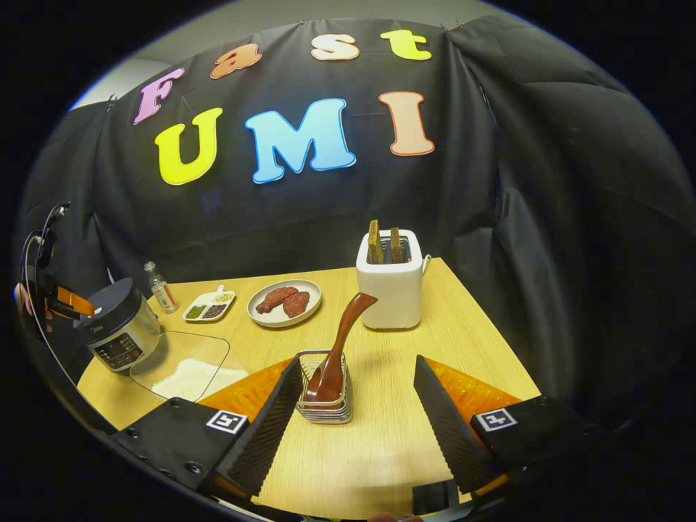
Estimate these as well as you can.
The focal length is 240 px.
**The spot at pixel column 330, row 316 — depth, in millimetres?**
Roughly 523mm.

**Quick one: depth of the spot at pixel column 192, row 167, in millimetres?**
Roughly 631mm.

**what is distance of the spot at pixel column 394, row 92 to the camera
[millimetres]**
Roughly 617mm.

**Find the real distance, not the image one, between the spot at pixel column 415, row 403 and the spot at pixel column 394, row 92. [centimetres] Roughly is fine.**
Roughly 100cm.

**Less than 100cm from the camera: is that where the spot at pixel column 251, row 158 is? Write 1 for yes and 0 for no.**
1

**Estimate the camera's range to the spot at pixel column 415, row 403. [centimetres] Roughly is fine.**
Roughly 27cm.

